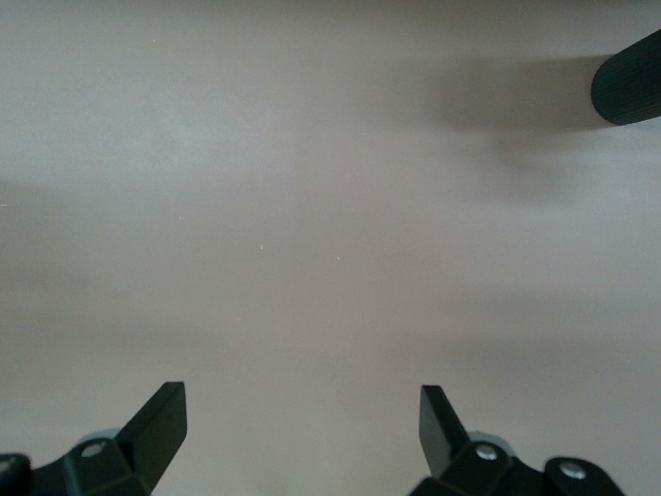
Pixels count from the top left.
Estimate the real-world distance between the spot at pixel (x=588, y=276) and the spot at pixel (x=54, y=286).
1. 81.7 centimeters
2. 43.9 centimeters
1.
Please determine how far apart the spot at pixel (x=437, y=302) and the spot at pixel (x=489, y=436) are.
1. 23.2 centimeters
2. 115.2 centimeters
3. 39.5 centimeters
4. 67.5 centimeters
1.
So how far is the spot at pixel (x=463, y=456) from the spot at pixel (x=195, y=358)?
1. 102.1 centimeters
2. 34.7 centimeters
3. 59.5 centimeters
3.
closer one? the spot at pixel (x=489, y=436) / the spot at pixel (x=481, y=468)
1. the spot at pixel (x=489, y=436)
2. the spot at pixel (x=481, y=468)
2.
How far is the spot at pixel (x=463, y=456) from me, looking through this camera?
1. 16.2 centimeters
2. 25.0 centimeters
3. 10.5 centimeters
3.
